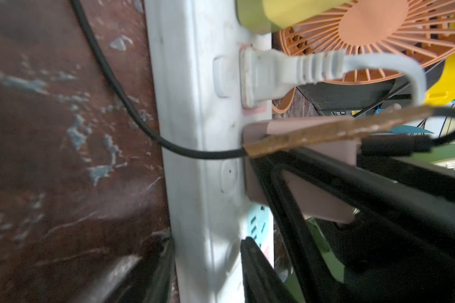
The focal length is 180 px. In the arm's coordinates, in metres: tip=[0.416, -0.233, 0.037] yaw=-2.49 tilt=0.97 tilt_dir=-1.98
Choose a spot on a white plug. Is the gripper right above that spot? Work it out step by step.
White plug: at (273, 71)
Spot straight below the gripper: (206, 244)
Error right in the picture ≈ 0.012 m
Error up in the picture ≈ 0.082 m
Picture right, in the arm's axes = (cos(yaw), sin(yaw)) = (cos(-2.49), sin(-2.49)) = (-0.795, -0.606)
Picture up, in the arm's axes = (-sin(yaw), cos(yaw)) = (0.606, -0.795)
Move = error right × picture right + error up × picture up = 0.012 × (-0.795, -0.606) + 0.082 × (0.606, -0.795) = (0.040, -0.072) m
New position = tip + move = (0.416, -0.233) + (0.040, -0.072) = (0.456, -0.305) m
Length of the move = √(0.040² + (-0.072)²) = 0.082 m
Lined up (within 0.02 m)? 0.082 ≥ 0.02, so no
